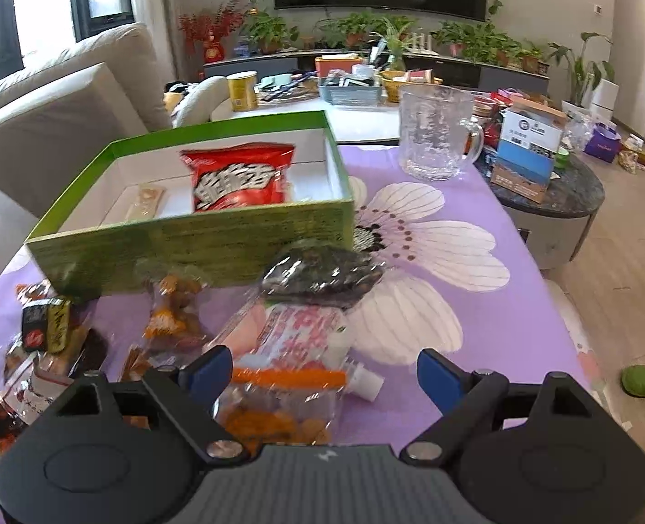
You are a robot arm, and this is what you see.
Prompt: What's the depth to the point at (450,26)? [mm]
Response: 1919 millimetres

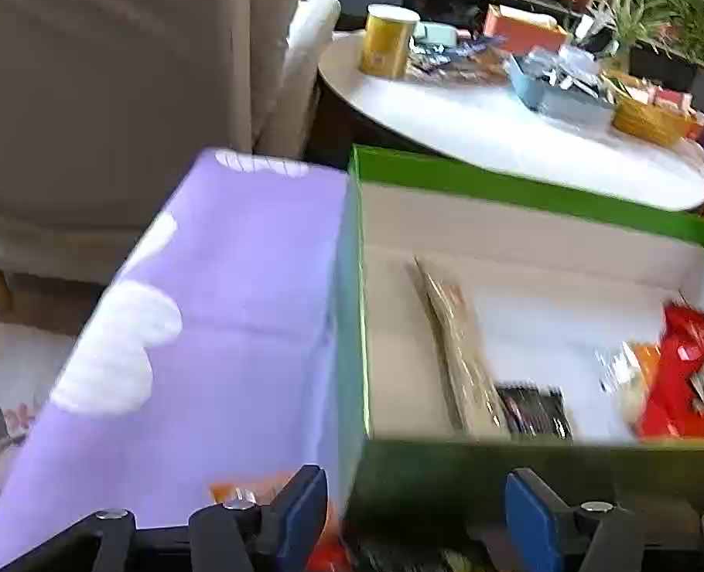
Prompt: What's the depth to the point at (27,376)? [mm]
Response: 846 millimetres

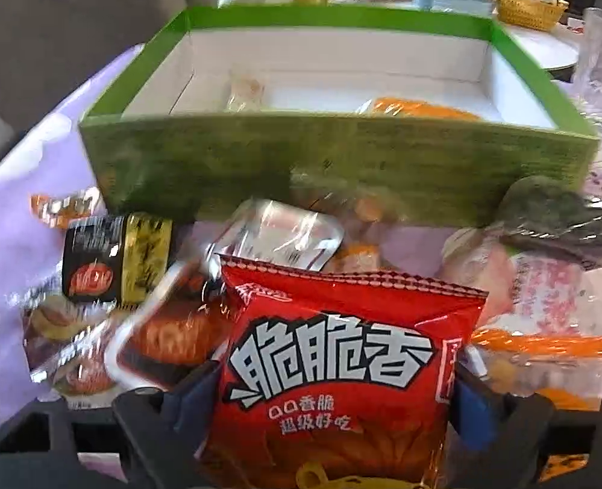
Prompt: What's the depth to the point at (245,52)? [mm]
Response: 367 millimetres

